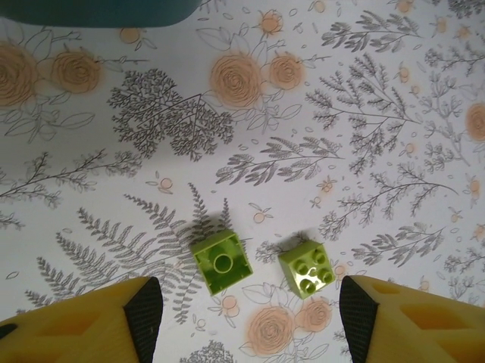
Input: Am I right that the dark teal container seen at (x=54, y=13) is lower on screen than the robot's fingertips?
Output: no
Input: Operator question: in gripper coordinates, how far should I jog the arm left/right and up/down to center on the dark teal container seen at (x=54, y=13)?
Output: left by 11.2 cm and up by 8.6 cm
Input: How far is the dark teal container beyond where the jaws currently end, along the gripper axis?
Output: ~12.4 cm
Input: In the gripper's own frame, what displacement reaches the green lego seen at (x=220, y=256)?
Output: left by 1.9 cm, down by 6.1 cm and forward by 8.8 cm
